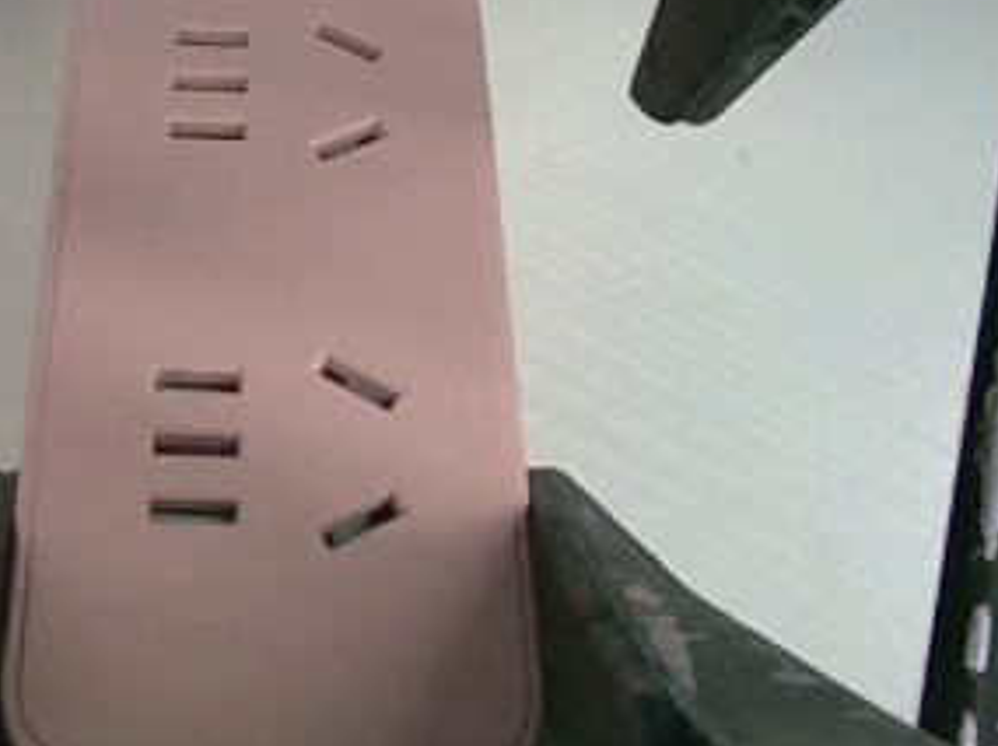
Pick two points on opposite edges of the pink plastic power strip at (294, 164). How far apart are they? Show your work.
Actual span: about 4.2 cm
Edges: (61, 164), (491, 164)
Apparent span = 491 - 61 = 430 px
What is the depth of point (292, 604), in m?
0.122
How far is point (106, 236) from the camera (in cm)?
14.0
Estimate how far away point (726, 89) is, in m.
0.141
